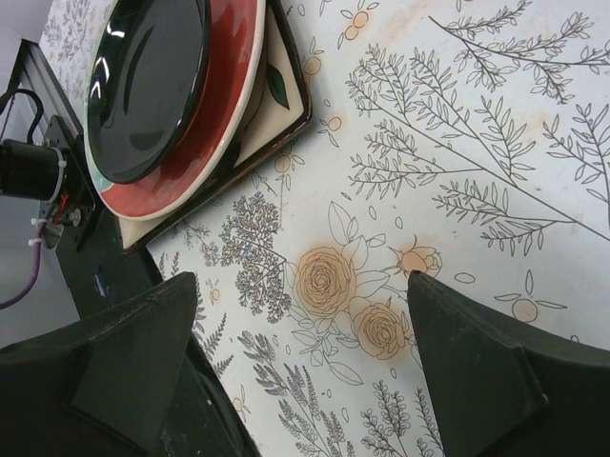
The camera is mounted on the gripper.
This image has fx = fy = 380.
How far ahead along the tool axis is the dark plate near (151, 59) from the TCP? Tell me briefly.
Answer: The approach-axis offset between the TCP and the dark plate near (151, 59) is 17.5 centimetres.
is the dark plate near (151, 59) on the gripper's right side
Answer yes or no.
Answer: no
